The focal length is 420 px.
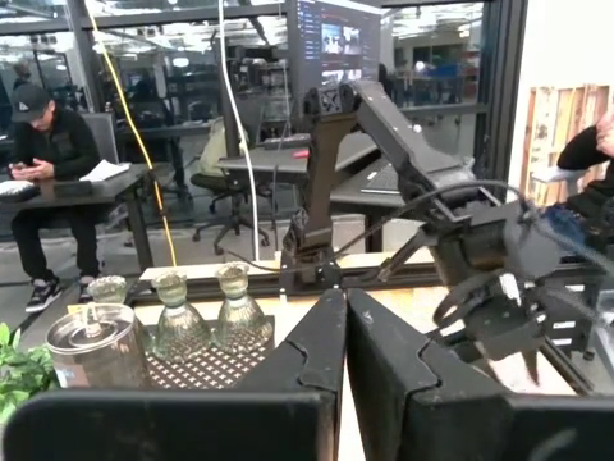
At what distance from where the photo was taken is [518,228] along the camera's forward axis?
15.28 inches

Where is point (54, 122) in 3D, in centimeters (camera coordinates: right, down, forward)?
(-123.1, -52.7, 199.5)

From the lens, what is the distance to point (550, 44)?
7.960 ft

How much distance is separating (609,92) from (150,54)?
307.7cm

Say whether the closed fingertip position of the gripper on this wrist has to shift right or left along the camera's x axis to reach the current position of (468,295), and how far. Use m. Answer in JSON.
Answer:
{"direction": "right", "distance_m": 0.165}

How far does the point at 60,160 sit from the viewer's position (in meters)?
2.028

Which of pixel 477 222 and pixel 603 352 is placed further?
pixel 603 352

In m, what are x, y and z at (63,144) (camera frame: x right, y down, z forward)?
(-1.202, -0.425, 2.020)

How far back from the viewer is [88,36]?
9.438ft

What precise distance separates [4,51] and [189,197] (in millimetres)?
1652

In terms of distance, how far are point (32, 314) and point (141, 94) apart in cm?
176.5

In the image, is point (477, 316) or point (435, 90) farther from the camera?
point (435, 90)

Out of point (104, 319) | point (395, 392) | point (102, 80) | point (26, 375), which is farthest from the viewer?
point (102, 80)

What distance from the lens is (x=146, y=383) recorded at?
0.413 meters

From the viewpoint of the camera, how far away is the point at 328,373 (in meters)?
0.063

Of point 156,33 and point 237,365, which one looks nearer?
point 237,365

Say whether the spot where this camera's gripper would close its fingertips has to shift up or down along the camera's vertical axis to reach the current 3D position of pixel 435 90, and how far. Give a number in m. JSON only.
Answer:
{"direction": "up", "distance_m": 1.086}

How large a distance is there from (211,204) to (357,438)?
312.7 centimetres

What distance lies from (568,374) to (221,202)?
10.205 ft

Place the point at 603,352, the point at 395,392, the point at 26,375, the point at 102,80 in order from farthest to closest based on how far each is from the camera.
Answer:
1. the point at 102,80
2. the point at 603,352
3. the point at 26,375
4. the point at 395,392

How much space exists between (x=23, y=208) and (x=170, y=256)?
3.890 feet

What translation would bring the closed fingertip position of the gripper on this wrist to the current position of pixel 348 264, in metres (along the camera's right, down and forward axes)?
(0.084, 0.056, 0.819)

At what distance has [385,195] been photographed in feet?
3.698

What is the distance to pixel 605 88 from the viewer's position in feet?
8.119

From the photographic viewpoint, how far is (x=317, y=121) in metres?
0.609

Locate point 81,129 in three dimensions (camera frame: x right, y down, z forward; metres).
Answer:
(-1.125, -0.500, 2.045)

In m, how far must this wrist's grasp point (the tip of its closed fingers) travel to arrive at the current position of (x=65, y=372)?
0.336
